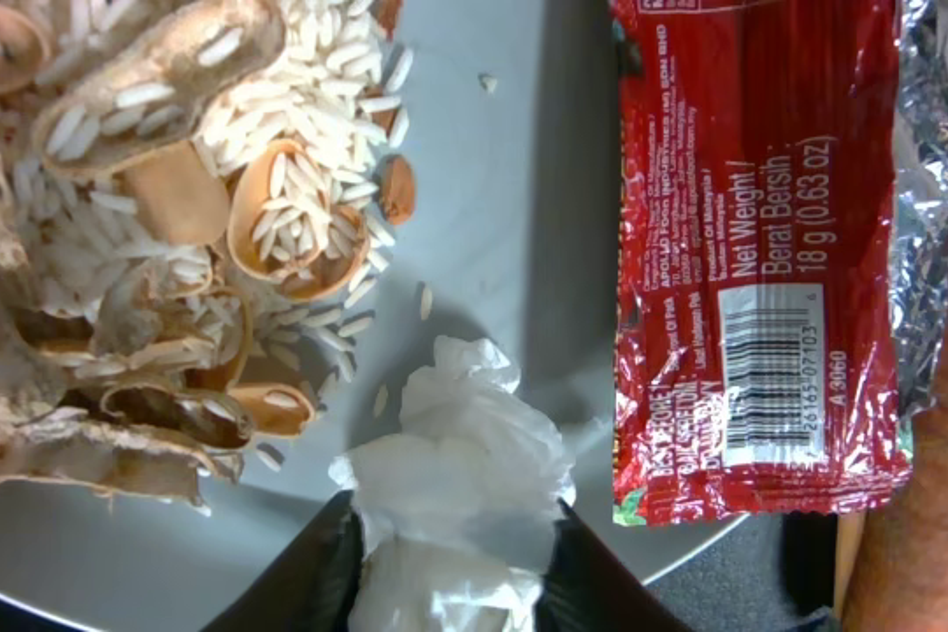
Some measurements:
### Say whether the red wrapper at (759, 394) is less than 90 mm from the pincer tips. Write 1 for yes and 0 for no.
1

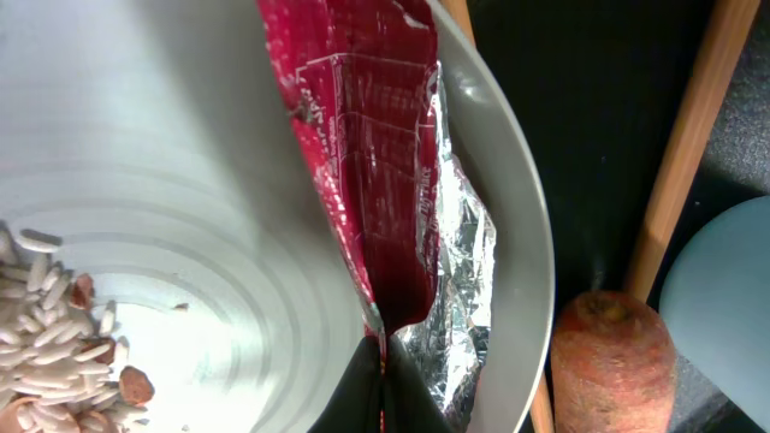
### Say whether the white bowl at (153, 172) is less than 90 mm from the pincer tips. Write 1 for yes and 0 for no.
1

